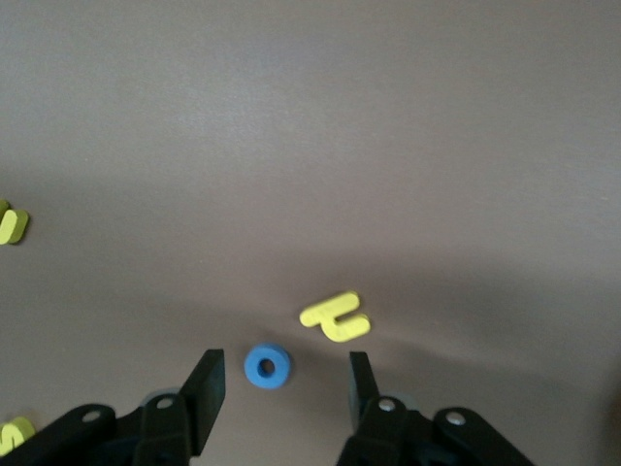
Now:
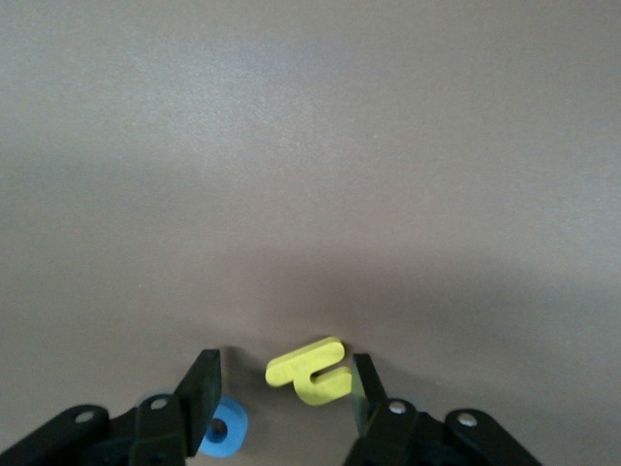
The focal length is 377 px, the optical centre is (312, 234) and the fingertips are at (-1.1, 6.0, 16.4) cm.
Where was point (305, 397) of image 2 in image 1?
[330, 335]
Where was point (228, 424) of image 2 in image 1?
[274, 362]
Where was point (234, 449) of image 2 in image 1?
[281, 380]
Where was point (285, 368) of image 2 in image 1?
[314, 313]
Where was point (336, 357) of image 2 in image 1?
[353, 305]
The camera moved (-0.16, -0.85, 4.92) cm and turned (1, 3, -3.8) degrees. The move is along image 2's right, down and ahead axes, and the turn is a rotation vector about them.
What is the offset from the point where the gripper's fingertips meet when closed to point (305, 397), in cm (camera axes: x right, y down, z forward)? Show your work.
In image 1: (330, 335)
Lens distortion: small
With the camera's turn undone = (330, 335) rotated by (-1, -3, 3.8) degrees = (303, 342)
Disparity in y = 342 - 397 = -55 px
Pixels from centre = 342 - 234 = 108 px
Depth = (focal length · move down - pixels from centre · move ahead) / disparity = (377 · (-0.85) - 108 · 4.92) / (-55) = (-320.45 - 531.36) / (-55) = -851.81 / (-55) = 15.5 cm
Right of the camera = (x - centre x) · depth / focal length = (305 - 312) · 15.5 / 377 = -0.3 cm
Down from the camera = (y - centre y) · depth / focal length = (397 - 234) · 15.5 / 377 = 6.7 cm
Offset = (right, down, depth) - fingertips = (-0.3, 6.7, 15.5) - (-1.1, 6.0, 16.4) = (0.8, 0.7, -0.9) cm
If I closed now, would that point be between the fingertips? yes
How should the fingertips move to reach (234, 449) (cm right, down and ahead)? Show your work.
In image 1: (281, 380)
Lens distortion: small
With the camera's turn undone = (281, 380) rotated by (-1, -3, 3.8) degrees = (251, 386)
Disparity in y = 386 - 449 = -63 px
Pixels from centre = 386 - 234 = 152 px
Depth = (focal length · move down - pixels from centre · move ahead) / disparity = (377 · (-0.85) - 152 · 4.92) / (-63) = (-320.45 - 747.84) / (-63) = -1068.29 / (-63) = 17.0 cm
Right of the camera = (x - centre x) · depth / focal length = (234 - 312) · 17.0 / 377 = -3.5 cm
Down from the camera = (y - centre y) · depth / focal length = (449 - 234) · 17.0 / 377 = 9.7 cm
Offset = (right, down, depth) - fingertips = (-3.5, 9.7, 17.0) - (-1.1, 6.0, 16.4) = (-2.4, 3.7, 0.6) cm
If I closed now, would that point be between the fingertips? no
